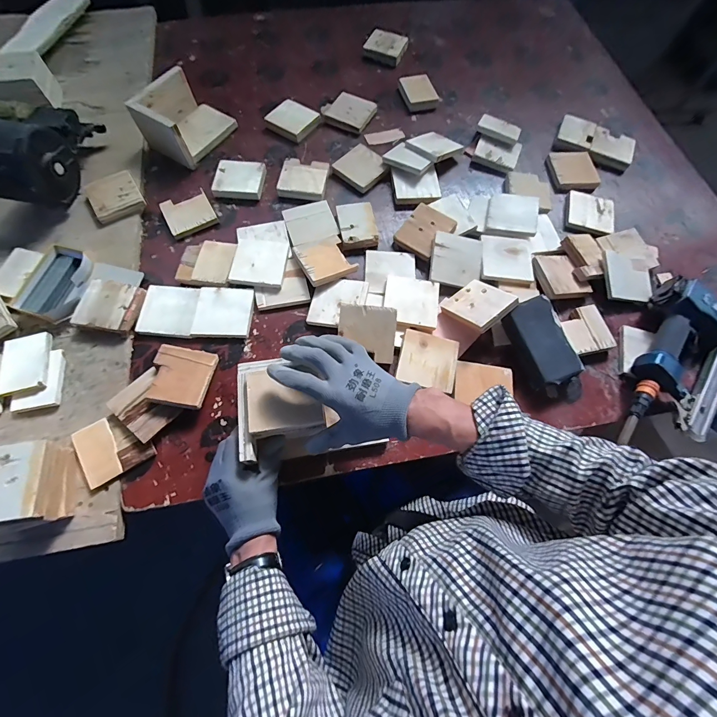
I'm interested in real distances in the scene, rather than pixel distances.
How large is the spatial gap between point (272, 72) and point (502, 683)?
3.608 ft

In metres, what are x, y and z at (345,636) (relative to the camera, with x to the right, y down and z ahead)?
(-0.015, 0.313, 0.396)

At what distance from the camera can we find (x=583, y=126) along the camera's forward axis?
753mm

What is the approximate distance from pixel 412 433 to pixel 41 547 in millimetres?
505

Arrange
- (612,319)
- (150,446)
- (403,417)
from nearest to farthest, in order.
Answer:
(403,417)
(150,446)
(612,319)

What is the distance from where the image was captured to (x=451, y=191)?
2.311 ft

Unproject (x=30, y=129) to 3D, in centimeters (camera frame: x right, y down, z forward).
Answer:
(-53.8, -37.5, 57.5)

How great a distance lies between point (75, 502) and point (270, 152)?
0.709m

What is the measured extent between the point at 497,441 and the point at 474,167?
626 millimetres

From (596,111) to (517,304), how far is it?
25.09 inches

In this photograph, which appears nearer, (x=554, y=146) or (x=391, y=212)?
(x=391, y=212)

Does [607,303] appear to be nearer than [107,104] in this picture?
Yes

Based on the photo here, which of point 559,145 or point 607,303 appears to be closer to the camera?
point 607,303

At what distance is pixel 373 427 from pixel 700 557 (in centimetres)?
26.6

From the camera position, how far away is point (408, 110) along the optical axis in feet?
2.590

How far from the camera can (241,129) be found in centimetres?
76.2

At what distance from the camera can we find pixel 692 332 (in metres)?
0.573

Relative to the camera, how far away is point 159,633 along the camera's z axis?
0.988 m

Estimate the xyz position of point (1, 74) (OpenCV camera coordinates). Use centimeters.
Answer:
(-68.7, -54.6, 67.6)

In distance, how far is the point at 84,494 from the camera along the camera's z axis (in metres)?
0.482

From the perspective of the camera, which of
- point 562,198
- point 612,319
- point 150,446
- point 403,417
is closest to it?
point 403,417

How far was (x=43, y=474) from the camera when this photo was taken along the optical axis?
0.436 meters

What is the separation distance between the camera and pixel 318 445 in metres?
0.421
